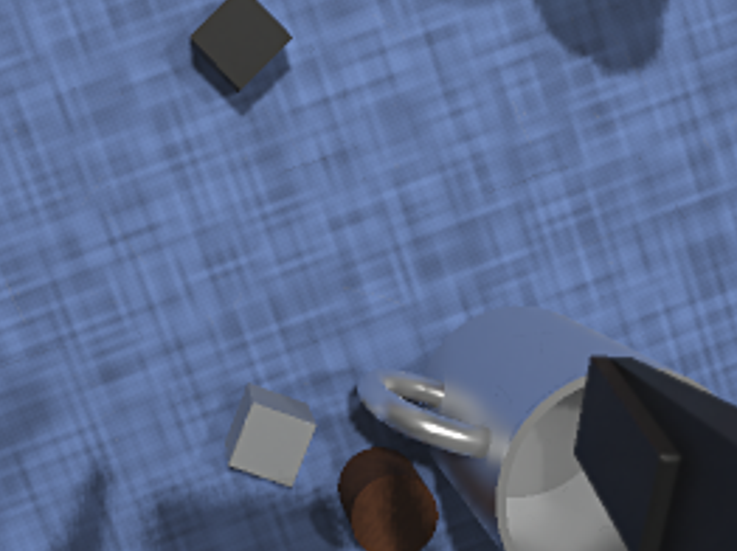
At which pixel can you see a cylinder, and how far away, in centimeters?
(386, 504), 33.3 centimeters

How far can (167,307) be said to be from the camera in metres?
0.33

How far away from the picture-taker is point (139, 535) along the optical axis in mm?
344

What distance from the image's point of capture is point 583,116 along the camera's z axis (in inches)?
13.91

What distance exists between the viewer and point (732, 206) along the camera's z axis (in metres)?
0.37

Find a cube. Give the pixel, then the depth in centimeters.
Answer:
(240,37), 29.4 centimeters

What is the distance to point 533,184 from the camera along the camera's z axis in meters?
0.35

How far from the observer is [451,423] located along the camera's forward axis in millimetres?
282

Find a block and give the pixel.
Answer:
[268, 434]

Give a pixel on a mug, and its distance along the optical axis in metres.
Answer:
[547,484], 0.372 metres
